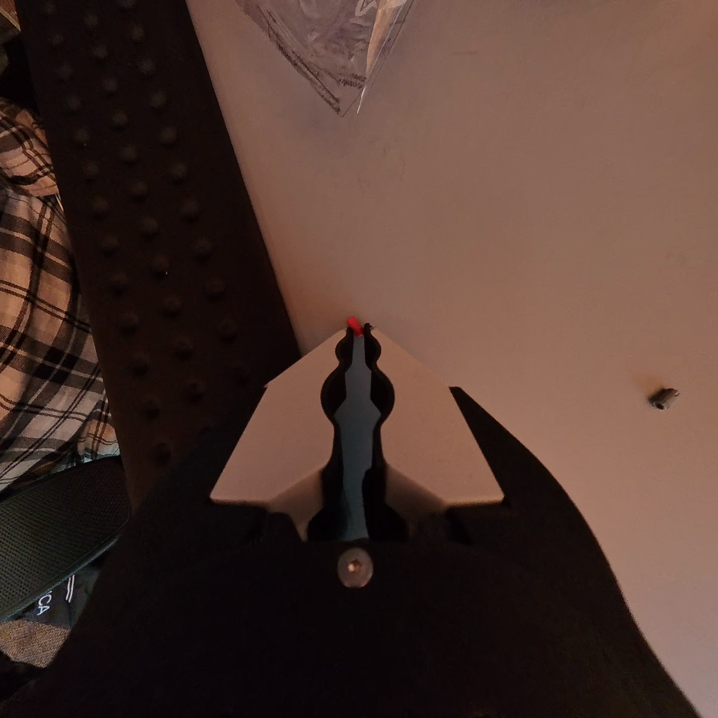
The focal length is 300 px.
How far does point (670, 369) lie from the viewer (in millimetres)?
140

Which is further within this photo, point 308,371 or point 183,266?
point 183,266

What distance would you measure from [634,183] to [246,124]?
0.211 m

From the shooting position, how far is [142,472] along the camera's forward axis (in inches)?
5.74

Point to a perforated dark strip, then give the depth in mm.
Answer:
[147,241], 156 mm

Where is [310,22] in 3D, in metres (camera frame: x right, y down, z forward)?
(-0.020, -0.136, 0.122)

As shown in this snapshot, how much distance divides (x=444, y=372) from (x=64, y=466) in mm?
380

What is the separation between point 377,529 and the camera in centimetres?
14.8

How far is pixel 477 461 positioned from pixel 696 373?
0.471 ft

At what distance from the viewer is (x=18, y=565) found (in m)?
0.258

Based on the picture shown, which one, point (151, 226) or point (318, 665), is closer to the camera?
point (318, 665)

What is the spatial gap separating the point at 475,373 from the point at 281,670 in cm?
13.5

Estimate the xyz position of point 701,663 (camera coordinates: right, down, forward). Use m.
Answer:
(0.145, 0.129, 0.127)

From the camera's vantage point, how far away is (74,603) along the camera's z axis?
0.419 metres

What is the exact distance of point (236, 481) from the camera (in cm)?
6.7

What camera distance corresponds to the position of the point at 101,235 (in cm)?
16.0

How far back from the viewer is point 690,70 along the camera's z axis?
0.150 meters

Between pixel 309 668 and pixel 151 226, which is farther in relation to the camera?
pixel 151 226
